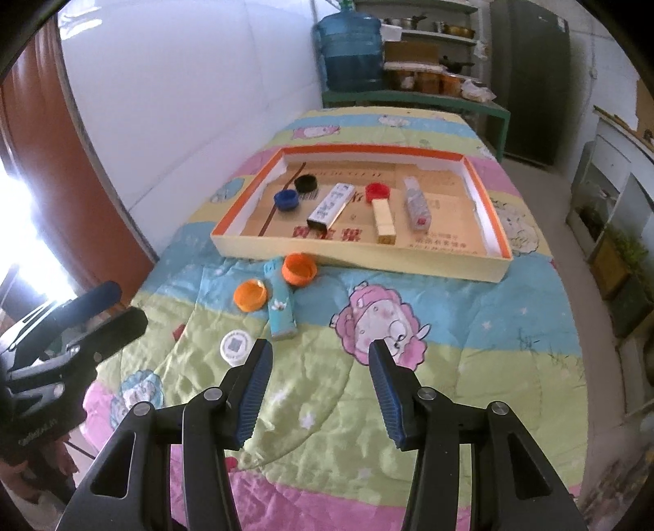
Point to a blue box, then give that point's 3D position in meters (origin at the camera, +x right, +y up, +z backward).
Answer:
(279, 300), at (-0.036, -0.018, -0.211)

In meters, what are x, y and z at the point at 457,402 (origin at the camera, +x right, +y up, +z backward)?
(0.096, -0.088, -0.146)

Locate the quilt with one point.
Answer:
(450, 327)

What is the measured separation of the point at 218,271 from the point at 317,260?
0.11m

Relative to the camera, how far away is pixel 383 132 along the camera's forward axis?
18.44 inches

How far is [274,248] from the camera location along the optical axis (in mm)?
237

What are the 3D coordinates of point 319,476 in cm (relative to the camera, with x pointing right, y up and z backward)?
(-0.2, -12.9, -12.9)

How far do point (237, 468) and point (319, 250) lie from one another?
193mm

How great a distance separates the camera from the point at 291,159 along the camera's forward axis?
1.286 feet

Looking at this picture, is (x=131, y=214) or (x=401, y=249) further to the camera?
(x=131, y=214)

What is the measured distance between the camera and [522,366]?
149 millimetres

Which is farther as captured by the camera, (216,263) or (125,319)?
(216,263)

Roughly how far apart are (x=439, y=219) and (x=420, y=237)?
0.04 metres

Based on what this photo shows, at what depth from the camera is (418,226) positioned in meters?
0.25

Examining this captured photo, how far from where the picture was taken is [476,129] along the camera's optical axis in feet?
5.50

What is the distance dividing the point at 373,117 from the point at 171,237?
57.3 centimetres

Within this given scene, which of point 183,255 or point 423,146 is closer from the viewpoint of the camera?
point 183,255

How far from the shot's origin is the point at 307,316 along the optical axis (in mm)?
209

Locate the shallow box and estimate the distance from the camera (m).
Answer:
[363, 253], 0.215 m

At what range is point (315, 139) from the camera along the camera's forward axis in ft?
1.57

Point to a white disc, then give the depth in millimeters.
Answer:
(235,346), 188 millimeters
